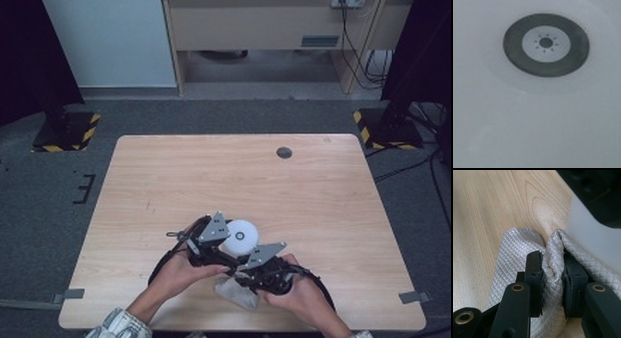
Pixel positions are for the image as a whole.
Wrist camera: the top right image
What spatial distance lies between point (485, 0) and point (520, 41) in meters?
0.015

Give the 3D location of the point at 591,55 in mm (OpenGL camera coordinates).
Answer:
(10, 6, -65)

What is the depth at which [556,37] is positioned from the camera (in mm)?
67

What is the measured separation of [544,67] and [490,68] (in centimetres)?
1.0

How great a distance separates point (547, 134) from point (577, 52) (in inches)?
0.76

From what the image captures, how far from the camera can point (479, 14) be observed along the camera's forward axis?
7.0 cm

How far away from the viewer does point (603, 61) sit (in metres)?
0.065

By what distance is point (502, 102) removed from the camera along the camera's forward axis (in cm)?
5.7

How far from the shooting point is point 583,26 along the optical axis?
7.0cm

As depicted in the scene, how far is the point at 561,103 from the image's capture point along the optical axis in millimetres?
58

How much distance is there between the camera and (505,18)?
70 mm

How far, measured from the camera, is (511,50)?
0.212ft

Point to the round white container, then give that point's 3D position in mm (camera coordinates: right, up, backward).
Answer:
(555, 87), at (3, 0, -60)

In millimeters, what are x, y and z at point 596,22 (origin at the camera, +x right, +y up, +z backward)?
(13, 13, -71)
